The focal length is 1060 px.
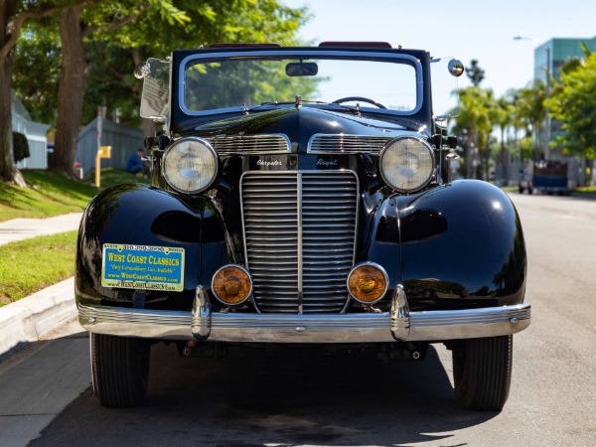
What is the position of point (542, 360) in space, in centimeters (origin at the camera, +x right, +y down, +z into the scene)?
(166, 93, 717)

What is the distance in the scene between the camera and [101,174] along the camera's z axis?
37094mm

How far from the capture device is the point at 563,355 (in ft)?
24.1

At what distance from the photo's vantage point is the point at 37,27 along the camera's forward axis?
95.8 feet

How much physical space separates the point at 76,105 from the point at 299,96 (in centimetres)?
2241

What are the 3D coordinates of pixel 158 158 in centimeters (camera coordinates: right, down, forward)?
(-91, -43, 692)

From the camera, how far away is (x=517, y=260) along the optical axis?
214 inches

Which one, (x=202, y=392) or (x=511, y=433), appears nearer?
(x=511, y=433)

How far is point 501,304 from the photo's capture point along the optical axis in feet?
17.3

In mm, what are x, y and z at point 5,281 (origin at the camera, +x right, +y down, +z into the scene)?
(-2512, 499, 9094)

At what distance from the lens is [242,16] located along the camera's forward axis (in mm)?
25703

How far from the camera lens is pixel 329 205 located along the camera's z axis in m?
5.43

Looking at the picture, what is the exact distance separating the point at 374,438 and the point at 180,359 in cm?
239

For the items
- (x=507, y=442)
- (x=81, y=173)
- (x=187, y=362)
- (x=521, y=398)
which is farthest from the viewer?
(x=81, y=173)

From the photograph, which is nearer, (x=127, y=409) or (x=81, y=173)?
(x=127, y=409)

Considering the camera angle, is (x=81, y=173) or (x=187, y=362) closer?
(x=187, y=362)

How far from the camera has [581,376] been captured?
6.58m

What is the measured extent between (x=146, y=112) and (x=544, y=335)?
3504 millimetres

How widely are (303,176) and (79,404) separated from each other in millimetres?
1775

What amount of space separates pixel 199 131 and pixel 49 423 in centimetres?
192

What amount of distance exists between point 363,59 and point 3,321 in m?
3.12

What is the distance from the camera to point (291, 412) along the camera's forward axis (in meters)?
5.61

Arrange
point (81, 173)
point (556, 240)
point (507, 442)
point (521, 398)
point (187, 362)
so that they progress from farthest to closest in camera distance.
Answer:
point (81, 173)
point (556, 240)
point (187, 362)
point (521, 398)
point (507, 442)
